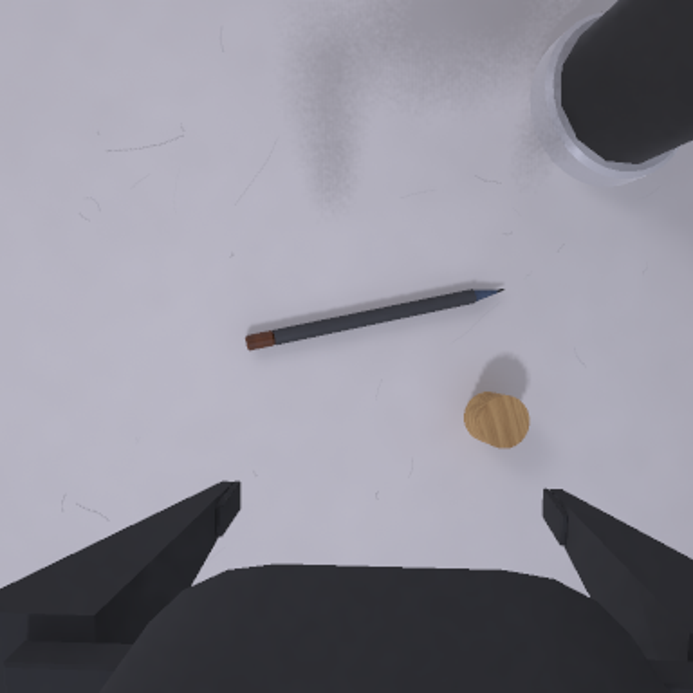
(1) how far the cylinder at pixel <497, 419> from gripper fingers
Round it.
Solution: 6 in
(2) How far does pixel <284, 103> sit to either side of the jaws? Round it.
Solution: left by 2 in
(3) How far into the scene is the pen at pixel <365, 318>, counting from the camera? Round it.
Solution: 12 in
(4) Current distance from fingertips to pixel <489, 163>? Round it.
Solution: 8 in
